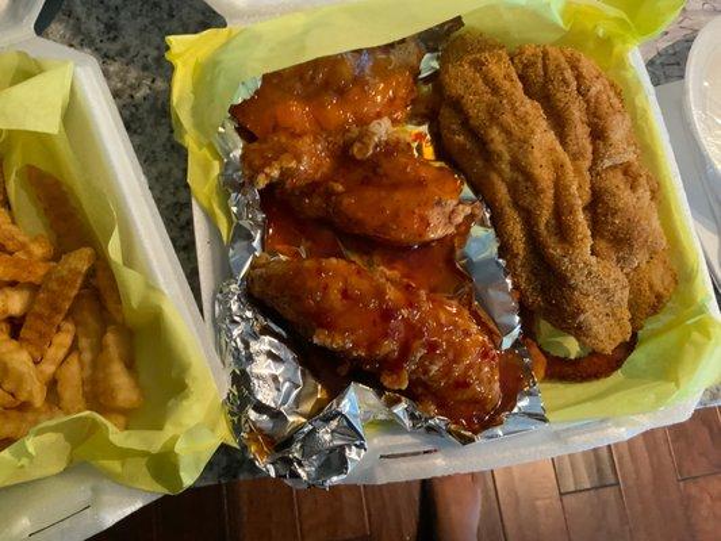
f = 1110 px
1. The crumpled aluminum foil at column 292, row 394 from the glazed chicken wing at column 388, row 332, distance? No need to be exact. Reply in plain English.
It's about 2 inches.
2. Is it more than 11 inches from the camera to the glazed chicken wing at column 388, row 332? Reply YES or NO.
YES.
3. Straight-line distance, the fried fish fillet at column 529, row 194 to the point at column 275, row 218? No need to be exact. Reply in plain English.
Somewhere around 4 inches.
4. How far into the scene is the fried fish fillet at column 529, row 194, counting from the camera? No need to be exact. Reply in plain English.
It's about 19 inches away.
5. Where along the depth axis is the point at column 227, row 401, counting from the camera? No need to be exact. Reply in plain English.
About 18 inches.
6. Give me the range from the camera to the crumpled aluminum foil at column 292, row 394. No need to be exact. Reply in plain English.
That's 18 inches.
